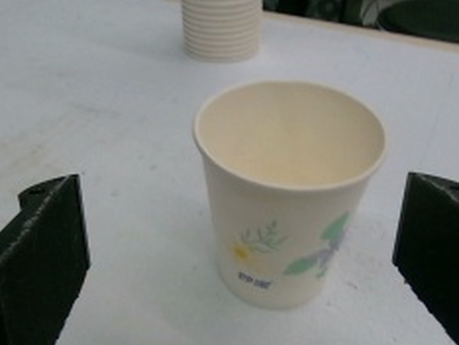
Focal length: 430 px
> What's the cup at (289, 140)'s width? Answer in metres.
Approximately 0.058 m.
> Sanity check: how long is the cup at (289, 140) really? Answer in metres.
Approximately 0.094 m.
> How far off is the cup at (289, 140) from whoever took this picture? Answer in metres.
Approximately 0.195 m.
